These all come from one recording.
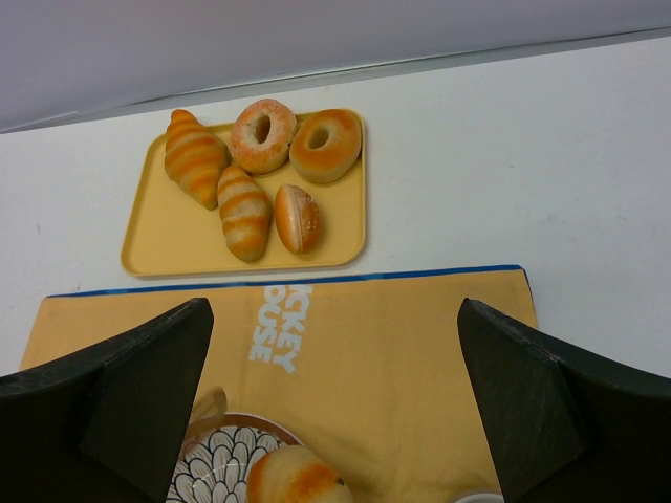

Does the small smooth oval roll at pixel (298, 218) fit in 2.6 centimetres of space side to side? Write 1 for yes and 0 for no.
0
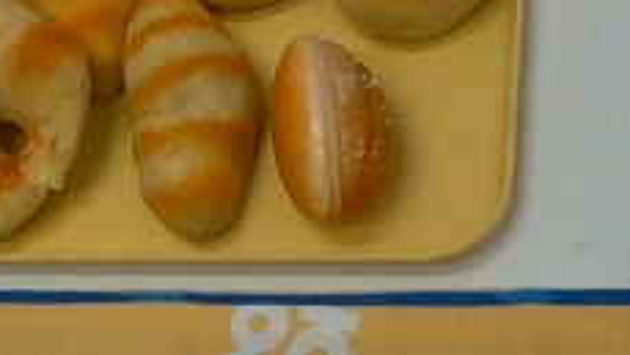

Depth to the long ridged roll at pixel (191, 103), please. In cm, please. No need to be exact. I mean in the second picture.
~46 centimetres
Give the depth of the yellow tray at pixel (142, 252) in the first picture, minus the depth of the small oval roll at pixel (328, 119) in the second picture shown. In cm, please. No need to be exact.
9 centimetres
